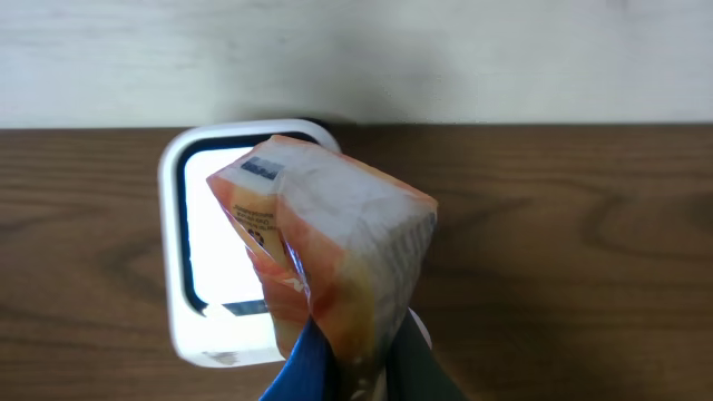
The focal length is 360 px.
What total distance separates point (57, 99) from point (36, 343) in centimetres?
16.3

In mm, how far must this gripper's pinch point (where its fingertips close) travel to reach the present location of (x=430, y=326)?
149

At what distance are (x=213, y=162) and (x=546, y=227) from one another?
22.6 cm

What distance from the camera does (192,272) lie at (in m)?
0.169

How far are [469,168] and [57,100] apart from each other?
302 millimetres

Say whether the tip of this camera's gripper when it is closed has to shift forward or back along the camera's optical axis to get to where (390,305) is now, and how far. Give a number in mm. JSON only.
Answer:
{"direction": "back", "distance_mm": 26}

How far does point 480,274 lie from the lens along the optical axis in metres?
0.242

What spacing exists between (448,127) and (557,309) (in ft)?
0.493

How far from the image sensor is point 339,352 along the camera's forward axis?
0.069 metres

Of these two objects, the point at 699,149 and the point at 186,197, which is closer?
the point at 186,197

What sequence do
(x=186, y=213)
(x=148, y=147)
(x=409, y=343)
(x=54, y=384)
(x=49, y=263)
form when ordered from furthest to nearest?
1. (x=148, y=147)
2. (x=49, y=263)
3. (x=54, y=384)
4. (x=186, y=213)
5. (x=409, y=343)

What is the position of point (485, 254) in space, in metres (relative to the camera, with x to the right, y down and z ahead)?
(0.091, 0.038, 0.248)

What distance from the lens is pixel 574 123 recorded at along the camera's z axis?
0.292 metres

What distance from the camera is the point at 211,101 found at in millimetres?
260

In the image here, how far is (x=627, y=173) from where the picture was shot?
27.9 centimetres

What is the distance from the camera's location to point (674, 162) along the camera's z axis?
0.285m

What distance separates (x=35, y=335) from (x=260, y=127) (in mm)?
189

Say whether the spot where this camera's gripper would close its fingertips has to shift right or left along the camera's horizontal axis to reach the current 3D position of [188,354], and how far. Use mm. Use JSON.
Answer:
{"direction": "left", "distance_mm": 78}

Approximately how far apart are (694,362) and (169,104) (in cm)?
39.1

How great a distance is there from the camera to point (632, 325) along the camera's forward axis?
0.771 ft

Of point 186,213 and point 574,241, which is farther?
point 574,241

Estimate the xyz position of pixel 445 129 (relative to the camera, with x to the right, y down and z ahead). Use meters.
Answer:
(0.072, -0.054, 0.284)

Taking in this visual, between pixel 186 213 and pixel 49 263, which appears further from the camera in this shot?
pixel 49 263

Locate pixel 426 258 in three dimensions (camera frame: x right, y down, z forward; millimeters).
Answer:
(49, 41, 245)

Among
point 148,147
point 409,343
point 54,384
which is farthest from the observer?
point 148,147

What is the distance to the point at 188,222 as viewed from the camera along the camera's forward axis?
17.0 cm

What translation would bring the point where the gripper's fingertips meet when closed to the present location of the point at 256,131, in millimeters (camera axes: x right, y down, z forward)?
(-49, -69, 90)
